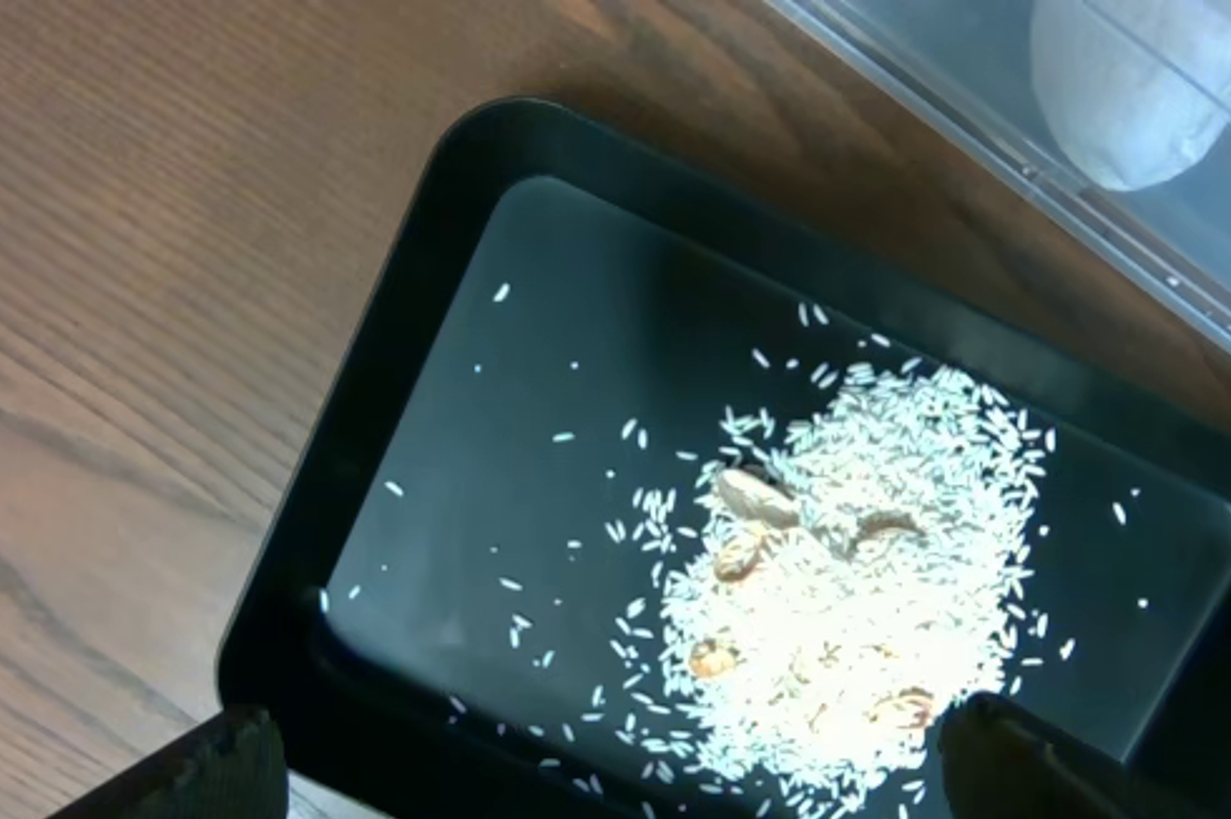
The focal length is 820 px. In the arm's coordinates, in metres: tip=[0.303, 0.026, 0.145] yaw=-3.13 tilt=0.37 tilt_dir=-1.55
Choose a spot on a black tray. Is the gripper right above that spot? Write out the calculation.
Black tray: at (659, 275)
Where the gripper would land: (604, 522)
Error right in the image ≈ 0.016 m
Error up in the image ≈ 0.074 m
Image right, in the arm's axes = (cos(yaw), sin(yaw)) = (cos(-3.13), sin(-3.13)) = (-1.000, -0.012)
Image up, in the arm's axes = (-sin(yaw), cos(yaw)) = (0.012, -1.000)
Move = error right × image right + error up × image up = 0.016 × (-1.000, -0.012) + 0.074 × (0.012, -1.000) = (-0.015, -0.074) m
Goal = tip + move = (0.303, 0.026) + (-0.015, -0.074) = (0.288, -0.048) m
Length of the move = √((-0.015)² + (-0.074)²) = 0.076 m
Lined up (within 0.02 m)? 0.076 ≥ 0.02, so no
